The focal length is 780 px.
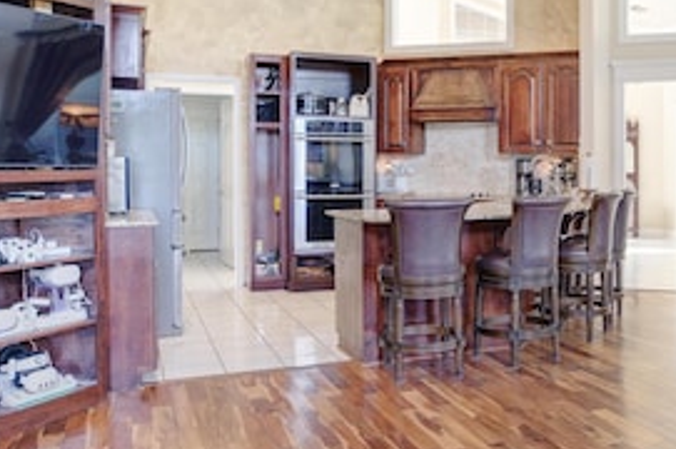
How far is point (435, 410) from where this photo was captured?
4112mm

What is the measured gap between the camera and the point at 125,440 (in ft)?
13.1

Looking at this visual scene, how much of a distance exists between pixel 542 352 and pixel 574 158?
9.28 feet

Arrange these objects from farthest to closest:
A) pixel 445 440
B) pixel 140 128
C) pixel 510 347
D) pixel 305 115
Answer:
pixel 305 115 → pixel 140 128 → pixel 510 347 → pixel 445 440

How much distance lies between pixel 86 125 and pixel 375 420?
214 cm

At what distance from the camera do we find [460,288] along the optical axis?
464cm

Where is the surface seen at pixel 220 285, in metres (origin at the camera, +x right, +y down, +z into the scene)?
(-1.15, 0.61, 8.69)

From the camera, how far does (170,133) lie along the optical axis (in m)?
6.40

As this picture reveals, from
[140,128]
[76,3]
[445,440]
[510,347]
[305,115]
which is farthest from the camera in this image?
[305,115]

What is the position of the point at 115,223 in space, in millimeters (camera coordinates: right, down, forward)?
(-1234, -27, 4914)

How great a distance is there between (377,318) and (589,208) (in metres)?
1.71

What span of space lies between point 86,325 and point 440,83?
464cm

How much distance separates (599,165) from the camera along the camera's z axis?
679 cm

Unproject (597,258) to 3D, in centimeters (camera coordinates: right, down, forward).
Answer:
(187, 25, 541)

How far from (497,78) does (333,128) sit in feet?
5.96

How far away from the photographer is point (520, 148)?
7596 millimetres

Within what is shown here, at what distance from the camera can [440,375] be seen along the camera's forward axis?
4.77 m

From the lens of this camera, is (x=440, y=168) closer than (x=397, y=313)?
No

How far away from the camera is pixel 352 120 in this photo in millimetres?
8283

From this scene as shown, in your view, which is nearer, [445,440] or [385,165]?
[445,440]

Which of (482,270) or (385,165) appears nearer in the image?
(482,270)

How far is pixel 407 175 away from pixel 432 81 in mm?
1048

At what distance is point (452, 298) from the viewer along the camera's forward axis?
4.70 metres
